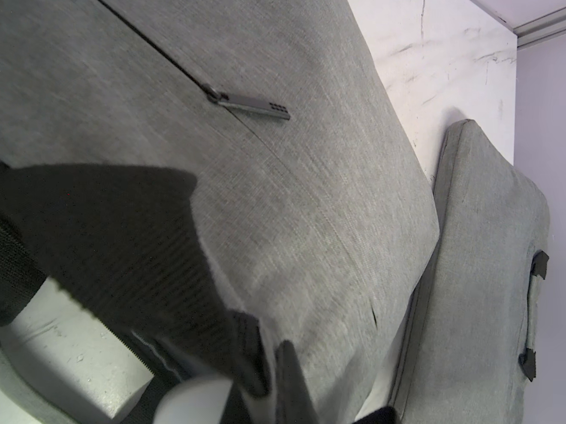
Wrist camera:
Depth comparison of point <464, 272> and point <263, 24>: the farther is point <464, 272>.
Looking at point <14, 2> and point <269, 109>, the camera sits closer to point <14, 2>.
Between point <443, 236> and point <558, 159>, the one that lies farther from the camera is point <558, 159>.
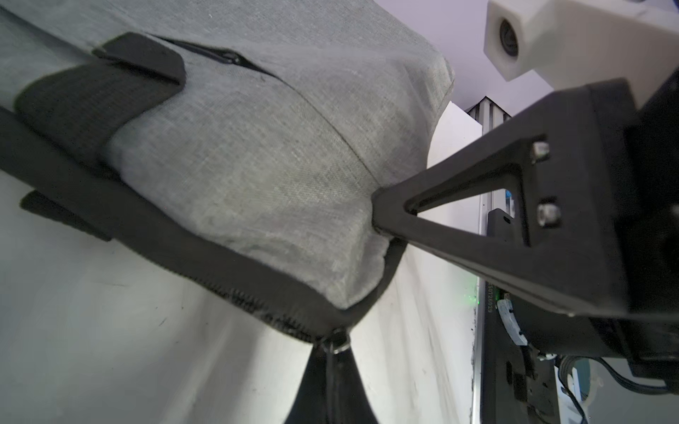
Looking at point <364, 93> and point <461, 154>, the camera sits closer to point <461, 154>.
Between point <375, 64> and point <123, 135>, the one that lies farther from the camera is point <375, 64>.
